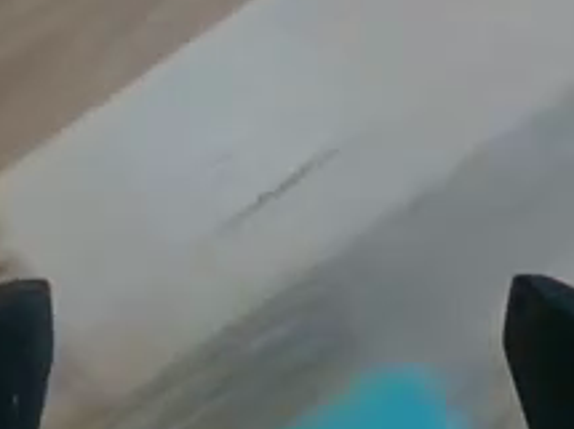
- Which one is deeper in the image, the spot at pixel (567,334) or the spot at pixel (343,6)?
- The spot at pixel (343,6).
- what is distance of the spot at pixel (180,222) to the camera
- 15.0 centimeters.
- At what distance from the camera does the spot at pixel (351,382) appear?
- 14.8 centimeters.
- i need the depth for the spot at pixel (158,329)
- 14.8 centimeters.
